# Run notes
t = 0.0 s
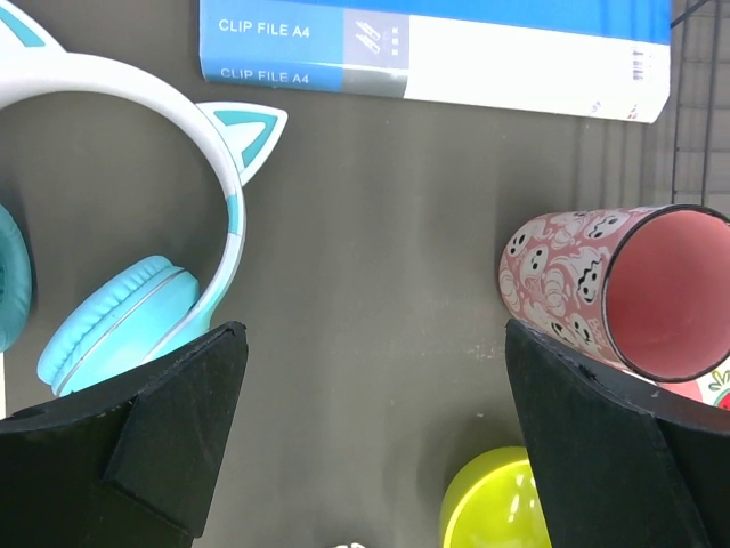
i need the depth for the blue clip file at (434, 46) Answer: Roughly 11.3 inches.
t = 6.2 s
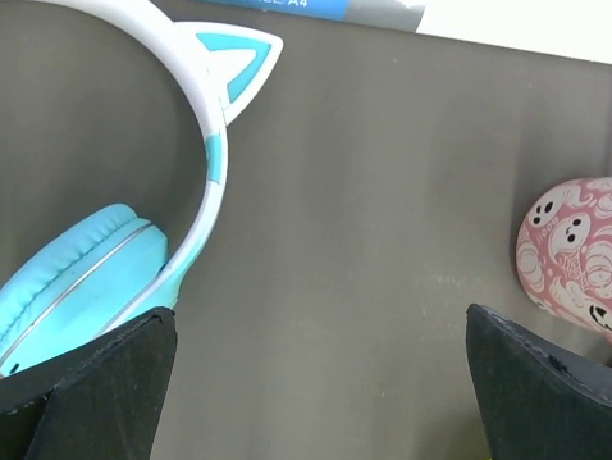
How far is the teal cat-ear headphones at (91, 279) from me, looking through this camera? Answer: Roughly 7.8 inches.
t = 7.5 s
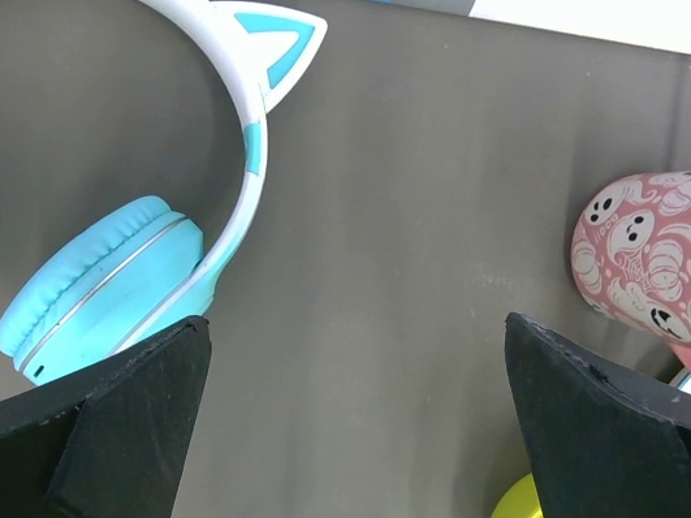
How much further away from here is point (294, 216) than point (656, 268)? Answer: Roughly 1.8 inches.
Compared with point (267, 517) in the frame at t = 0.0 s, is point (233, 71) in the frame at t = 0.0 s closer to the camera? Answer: Yep.
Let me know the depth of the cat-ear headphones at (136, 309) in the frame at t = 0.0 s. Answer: Roughly 8.6 inches.
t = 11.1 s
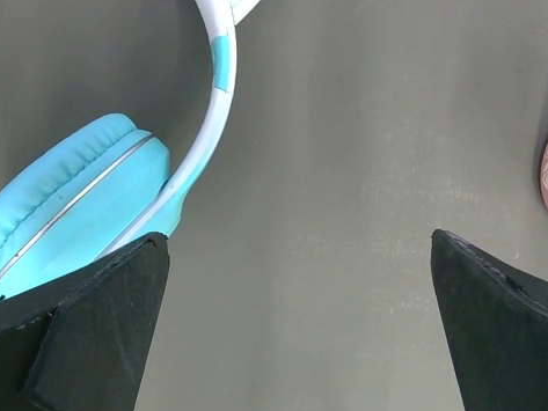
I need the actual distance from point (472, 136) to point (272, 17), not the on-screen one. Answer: Roughly 4.9 inches.
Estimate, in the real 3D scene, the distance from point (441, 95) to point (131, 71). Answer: Roughly 6.3 inches.
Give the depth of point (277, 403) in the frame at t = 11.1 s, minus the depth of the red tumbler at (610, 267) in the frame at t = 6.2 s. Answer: 2.1 inches.
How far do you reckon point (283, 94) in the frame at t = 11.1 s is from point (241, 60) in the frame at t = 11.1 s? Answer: Roughly 1.0 inches.
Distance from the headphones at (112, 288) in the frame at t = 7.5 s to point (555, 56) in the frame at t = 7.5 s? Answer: Roughly 9.9 inches.
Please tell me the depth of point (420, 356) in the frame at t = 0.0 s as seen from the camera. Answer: Roughly 12.5 inches.
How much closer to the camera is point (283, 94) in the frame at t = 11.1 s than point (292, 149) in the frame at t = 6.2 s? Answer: 2.0 inches.
